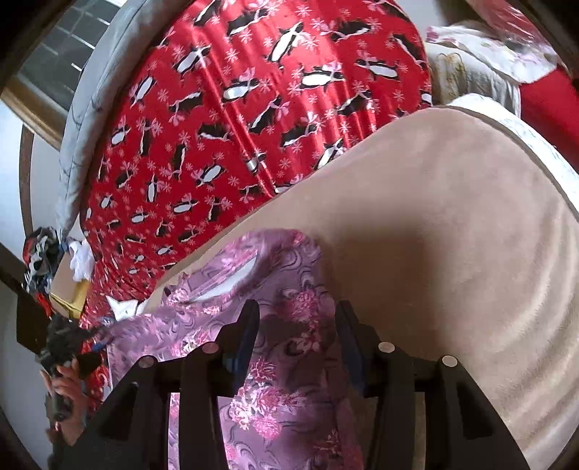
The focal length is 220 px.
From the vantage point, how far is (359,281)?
14.5 cm

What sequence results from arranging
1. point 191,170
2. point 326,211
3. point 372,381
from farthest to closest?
point 191,170 > point 326,211 > point 372,381

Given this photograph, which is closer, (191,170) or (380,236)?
(380,236)

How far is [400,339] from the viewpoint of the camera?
0.109 meters

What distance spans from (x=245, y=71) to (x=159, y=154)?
0.562 ft

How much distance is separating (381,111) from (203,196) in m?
0.295

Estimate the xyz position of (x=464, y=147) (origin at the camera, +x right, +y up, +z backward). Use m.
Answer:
(0.135, 0.078, -0.125)

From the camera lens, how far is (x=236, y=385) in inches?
2.81

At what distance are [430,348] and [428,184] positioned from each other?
0.370 ft

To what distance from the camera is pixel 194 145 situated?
10.42 inches

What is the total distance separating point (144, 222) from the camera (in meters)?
0.360

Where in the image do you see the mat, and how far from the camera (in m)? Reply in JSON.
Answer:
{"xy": [452, 217], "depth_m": 0.116}

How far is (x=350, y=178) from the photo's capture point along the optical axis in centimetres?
19.7

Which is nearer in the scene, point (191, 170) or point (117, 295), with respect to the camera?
point (191, 170)

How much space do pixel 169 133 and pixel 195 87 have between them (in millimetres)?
76

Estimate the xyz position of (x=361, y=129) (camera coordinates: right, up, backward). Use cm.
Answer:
(9.3, 15.8, -26.3)

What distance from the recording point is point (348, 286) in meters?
0.149

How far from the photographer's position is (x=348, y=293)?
0.480 ft
